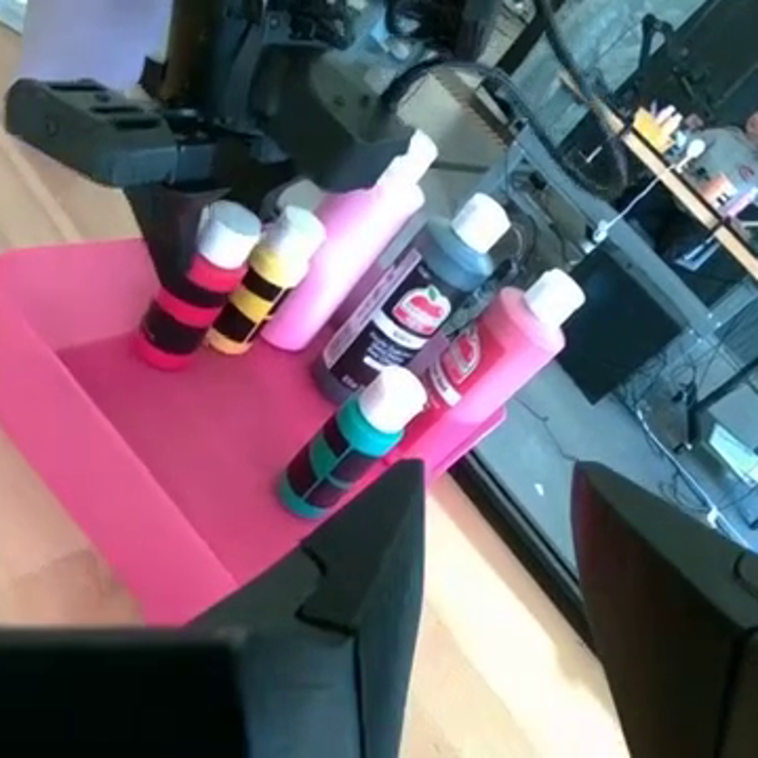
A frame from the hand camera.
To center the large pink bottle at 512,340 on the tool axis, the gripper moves 0.03m to the right and 0.06m down.
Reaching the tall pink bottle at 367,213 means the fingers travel 0.05m to the left, 0.00m up and 0.31m forward.
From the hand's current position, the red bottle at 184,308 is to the left.
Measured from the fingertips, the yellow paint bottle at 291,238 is 0.29m away.
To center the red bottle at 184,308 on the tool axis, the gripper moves 0.14m to the left and 0.04m down.
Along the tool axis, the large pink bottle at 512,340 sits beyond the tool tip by 0.28m.
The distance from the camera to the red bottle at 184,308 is 0.35m.
